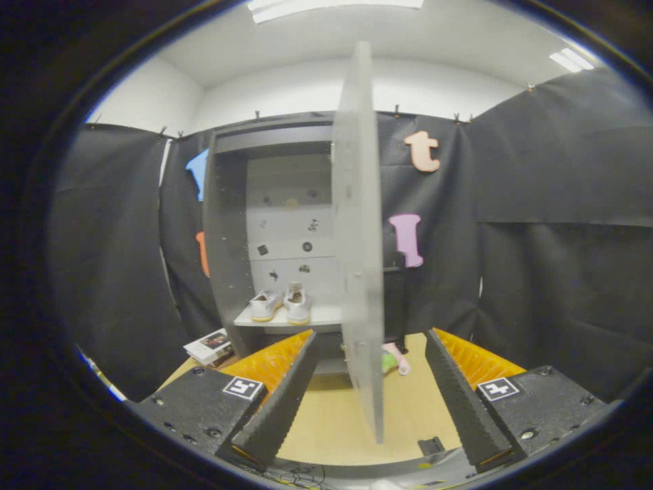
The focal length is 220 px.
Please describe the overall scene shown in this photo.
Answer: A gripper faces a cabinet with its door standing open and a pair of shoes on a shelf inside. The cabinet stands on a wooden surface, with a few other items beside it. Dark sheets hang around the area, with large decorative letters visible against them.
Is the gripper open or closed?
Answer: It is open.
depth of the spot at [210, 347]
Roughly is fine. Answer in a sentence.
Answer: The distance between the lens and the spot at [210, 347] is 76 cm.
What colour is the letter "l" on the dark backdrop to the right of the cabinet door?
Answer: The letter "l" is pinkish purple.
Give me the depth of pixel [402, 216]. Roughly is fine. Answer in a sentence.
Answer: In this image, the depth of pixel [402, 216] is roughly 108 cm.
